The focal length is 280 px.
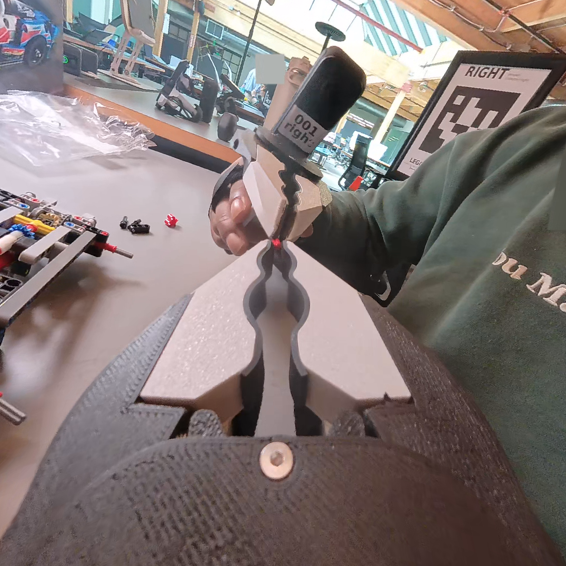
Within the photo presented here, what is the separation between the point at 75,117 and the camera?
0.469 meters

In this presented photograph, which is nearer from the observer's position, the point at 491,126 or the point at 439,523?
the point at 439,523

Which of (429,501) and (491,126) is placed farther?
(491,126)

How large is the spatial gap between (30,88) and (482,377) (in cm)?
77.3

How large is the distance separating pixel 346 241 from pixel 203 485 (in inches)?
14.92

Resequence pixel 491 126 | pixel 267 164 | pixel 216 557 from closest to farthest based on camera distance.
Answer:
1. pixel 216 557
2. pixel 267 164
3. pixel 491 126

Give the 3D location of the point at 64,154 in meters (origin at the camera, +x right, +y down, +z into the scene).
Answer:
(-0.323, -0.191, 0.398)

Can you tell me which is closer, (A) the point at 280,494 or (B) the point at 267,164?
(A) the point at 280,494

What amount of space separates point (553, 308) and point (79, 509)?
26.0 centimetres

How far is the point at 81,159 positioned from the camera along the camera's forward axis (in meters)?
0.437

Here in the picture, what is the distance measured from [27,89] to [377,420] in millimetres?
728

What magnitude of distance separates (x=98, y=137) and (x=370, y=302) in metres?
0.584

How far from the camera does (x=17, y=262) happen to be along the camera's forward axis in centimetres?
19.5

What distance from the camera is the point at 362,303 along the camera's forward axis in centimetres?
9.4

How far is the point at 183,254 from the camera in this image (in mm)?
329

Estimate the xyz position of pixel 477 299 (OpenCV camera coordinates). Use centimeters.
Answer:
(15.7, 1.2, 22.8)

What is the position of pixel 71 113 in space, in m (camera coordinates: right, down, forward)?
(-0.370, -0.298, 0.468)

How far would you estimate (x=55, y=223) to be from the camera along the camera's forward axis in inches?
8.88

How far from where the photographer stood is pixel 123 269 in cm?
26.9

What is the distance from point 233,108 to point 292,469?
1436 mm

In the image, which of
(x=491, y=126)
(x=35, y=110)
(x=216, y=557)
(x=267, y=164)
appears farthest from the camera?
(x=491, y=126)

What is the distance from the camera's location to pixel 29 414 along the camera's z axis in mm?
151

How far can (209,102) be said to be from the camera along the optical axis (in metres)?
0.824
